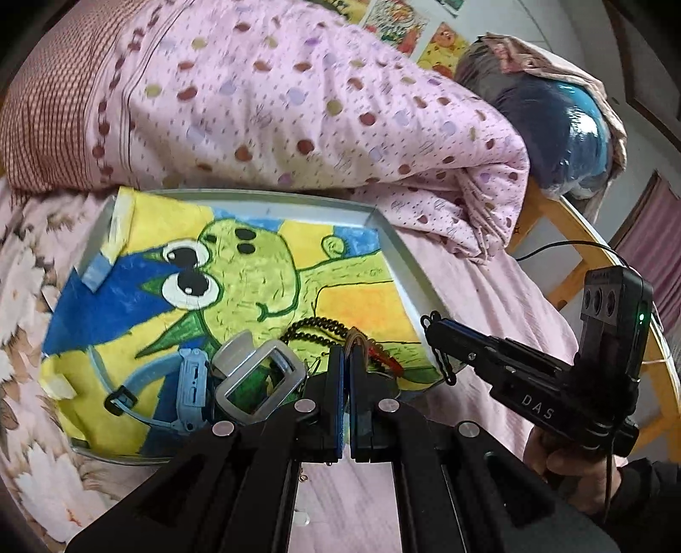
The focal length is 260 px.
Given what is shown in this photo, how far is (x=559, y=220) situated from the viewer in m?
0.41

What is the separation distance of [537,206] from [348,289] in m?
0.49

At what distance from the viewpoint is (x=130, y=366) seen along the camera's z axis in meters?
0.14

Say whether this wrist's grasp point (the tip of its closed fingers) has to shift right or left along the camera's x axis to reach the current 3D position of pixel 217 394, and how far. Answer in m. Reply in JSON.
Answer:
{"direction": "left", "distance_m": 0.075}

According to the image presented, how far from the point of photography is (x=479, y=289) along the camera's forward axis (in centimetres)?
38.3

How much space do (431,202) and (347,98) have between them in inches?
9.45

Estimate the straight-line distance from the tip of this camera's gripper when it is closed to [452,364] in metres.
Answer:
0.10

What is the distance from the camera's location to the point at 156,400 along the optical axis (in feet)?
0.45

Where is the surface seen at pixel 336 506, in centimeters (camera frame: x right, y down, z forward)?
(-0.4, 15.4, 13.6)

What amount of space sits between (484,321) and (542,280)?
278mm

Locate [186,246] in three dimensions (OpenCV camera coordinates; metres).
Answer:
(-0.157, -0.041, 0.229)

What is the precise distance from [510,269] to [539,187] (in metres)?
0.20

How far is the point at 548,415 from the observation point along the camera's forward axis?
0.09 metres

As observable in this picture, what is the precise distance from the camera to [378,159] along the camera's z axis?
0.27m

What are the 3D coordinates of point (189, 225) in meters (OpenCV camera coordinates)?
(-0.163, -0.065, 0.240)

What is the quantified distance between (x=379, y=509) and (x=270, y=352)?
0.480ft

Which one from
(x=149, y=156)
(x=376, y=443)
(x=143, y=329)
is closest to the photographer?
(x=376, y=443)

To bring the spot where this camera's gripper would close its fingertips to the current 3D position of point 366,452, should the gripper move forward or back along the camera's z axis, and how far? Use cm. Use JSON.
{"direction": "back", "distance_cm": 6.5}

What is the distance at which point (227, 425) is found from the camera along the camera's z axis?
0.217ft

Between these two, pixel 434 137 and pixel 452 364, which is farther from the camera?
pixel 434 137

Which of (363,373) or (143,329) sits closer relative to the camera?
(363,373)

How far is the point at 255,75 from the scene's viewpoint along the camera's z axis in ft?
0.59

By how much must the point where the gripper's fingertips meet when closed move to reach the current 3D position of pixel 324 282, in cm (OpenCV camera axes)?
(-1.8, -3.9, 14.2)

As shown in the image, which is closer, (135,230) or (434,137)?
(135,230)

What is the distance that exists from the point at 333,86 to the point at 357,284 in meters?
0.22

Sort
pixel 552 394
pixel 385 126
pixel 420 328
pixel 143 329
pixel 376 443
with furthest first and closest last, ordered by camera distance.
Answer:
1. pixel 420 328
2. pixel 385 126
3. pixel 143 329
4. pixel 552 394
5. pixel 376 443

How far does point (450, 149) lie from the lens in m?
0.28
